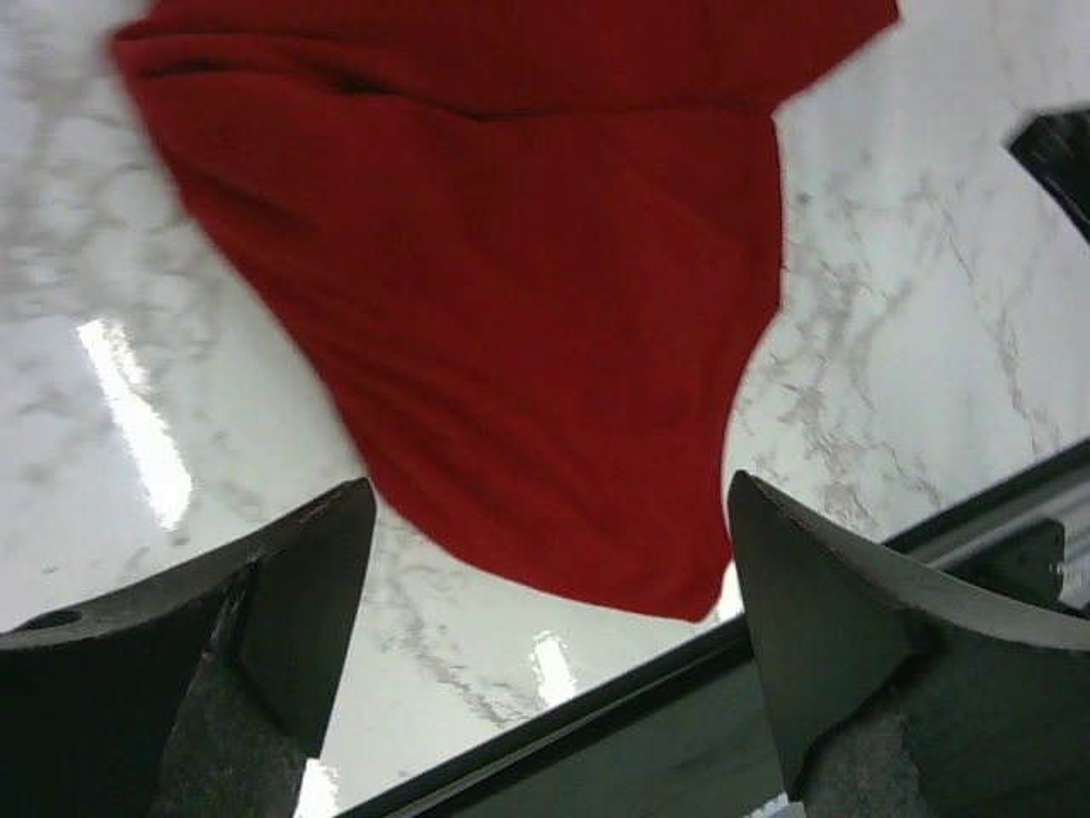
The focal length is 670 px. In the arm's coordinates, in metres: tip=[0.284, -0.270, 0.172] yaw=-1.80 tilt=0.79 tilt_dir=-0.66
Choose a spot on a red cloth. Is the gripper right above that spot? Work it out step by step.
Red cloth: pixel (501, 208)
Where the gripper would land: (416, 399)
Error right in the picture: about 0.039 m
Error up in the picture: about 0.079 m
Picture right, in the arm's axes = (cos(yaw), sin(yaw)) = (cos(-1.80), sin(-1.80)) = (-0.227, -0.974)
Picture up, in the arm's axes = (-sin(yaw), cos(yaw)) = (0.974, -0.227)
Move = error right * picture right + error up * picture up = 0.039 * (-0.227, -0.974) + 0.079 * (0.974, -0.227) = (0.068, -0.056) m
Target = tip + move = (0.284, -0.270) + (0.068, -0.056) = (0.352, -0.326) m
Distance to move = sqrt(0.068^2 + (-0.056)^2) = 0.088 m
Lined up (within 0.02 m)? 0.088 >= 0.02, so no
